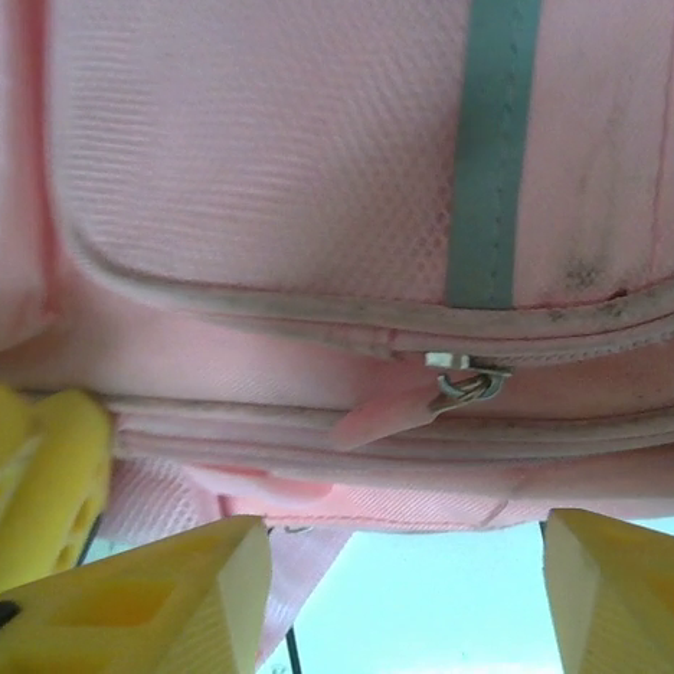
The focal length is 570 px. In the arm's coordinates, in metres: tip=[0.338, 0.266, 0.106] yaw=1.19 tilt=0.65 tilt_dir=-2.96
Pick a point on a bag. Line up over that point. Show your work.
Bag: at (411, 257)
Where the gripper would land: (460, 503)
Offset right in the image ≈ 0.001 m
Offset up in the image ≈ 0.048 m
Image right, in the arm's axes = (cos(yaw), sin(yaw)) = (cos(1.19), sin(1.19)) = (0.372, 0.928)
Image up, in the arm's axes = (-sin(yaw), cos(yaw)) = (-0.928, 0.372)
Move = offset right × image right + offset up × image up = 0.001 × (0.372, 0.928) + 0.048 × (-0.928, 0.372) = (-0.044, 0.019) m
Target = tip + move = (0.338, 0.266) + (-0.044, 0.019) = (0.294, 0.285) m
Distance to move = √((-0.044)² + 0.019²) = 0.048 m
Lined up before the move (within 0.02 m)? 0.048 ≥ 0.02, so no
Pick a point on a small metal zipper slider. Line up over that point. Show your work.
Small metal zipper slider: at (382, 418)
Where the gripper would land: (460, 503)
Offset right in the image ≈ -0.011 m
Offset up in the image ≈ 0.019 m
Image right, in the arm's axes = (cos(yaw), sin(yaw)) = (cos(1.19), sin(1.19)) = (0.372, 0.928)
Image up, in the arm's axes = (-sin(yaw), cos(yaw)) = (-0.928, 0.372)
Move = offset right × image right + offset up × image up = -0.011 × (0.372, 0.928) + 0.019 × (-0.928, 0.372) = (-0.022, -0.003) m
Target = tip + move = (0.338, 0.266) + (-0.022, -0.003) = (0.316, 0.263) m
Distance to move = √((-0.022)² + (-0.003)²) = 0.022 m
Lined up before the move (within 0.02 m)? 0.022 ≥ 0.02, so no
